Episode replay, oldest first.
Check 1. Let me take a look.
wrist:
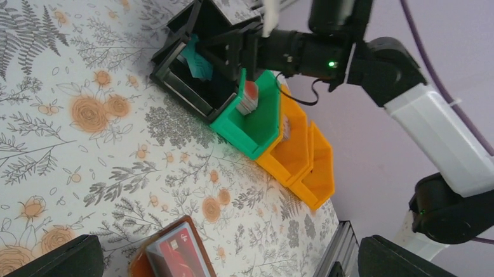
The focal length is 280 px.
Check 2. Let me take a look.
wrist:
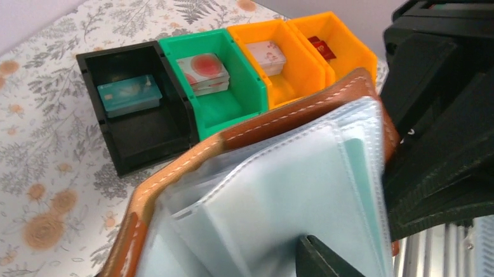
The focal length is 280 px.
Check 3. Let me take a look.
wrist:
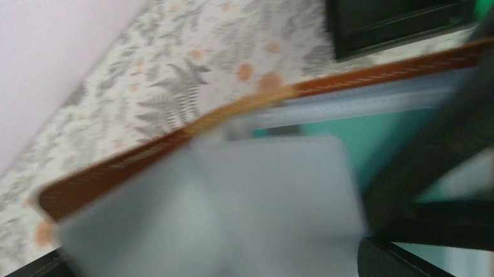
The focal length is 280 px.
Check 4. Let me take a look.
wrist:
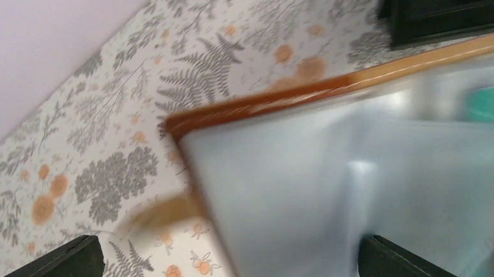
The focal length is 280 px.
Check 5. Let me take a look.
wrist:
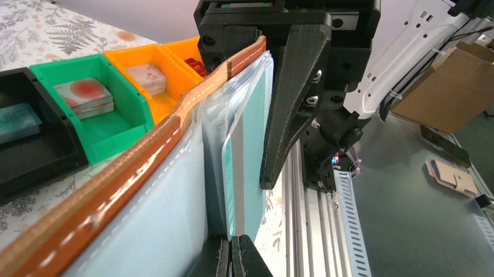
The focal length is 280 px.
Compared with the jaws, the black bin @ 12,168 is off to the left.
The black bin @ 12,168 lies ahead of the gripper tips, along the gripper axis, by twenty-seven centimetres.
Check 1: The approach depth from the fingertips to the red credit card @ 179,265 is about eighteen centimetres.
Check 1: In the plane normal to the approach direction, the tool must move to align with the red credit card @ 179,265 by six centimetres to the left and twenty centimetres down.
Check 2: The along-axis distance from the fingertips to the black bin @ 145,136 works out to thirty-two centimetres.
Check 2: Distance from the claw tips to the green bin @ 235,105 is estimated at forty-one centimetres.
